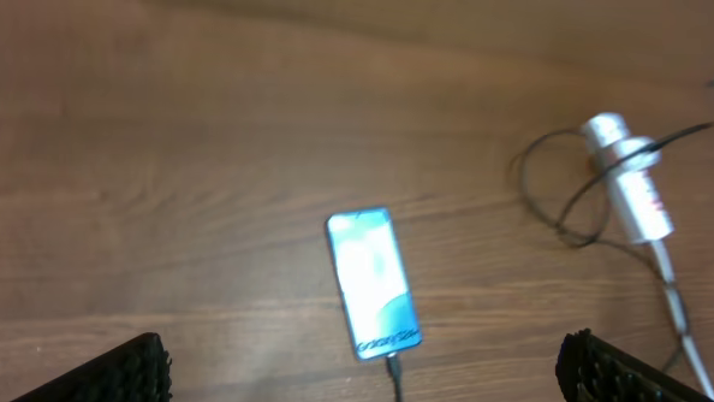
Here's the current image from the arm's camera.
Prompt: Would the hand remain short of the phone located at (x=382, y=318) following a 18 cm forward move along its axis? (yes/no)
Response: Yes

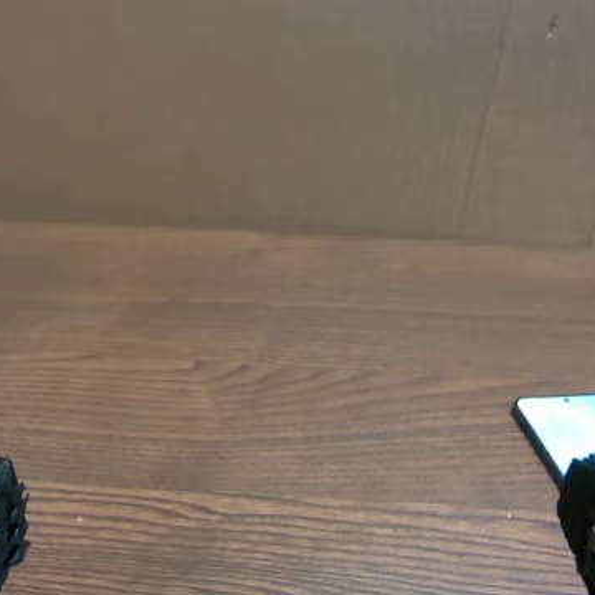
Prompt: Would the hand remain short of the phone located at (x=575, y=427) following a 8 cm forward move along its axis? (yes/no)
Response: Yes

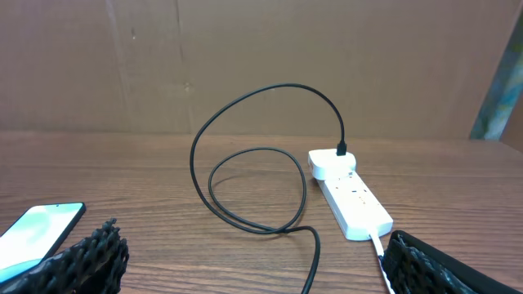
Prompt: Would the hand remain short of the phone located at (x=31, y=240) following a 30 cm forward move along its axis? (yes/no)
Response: No

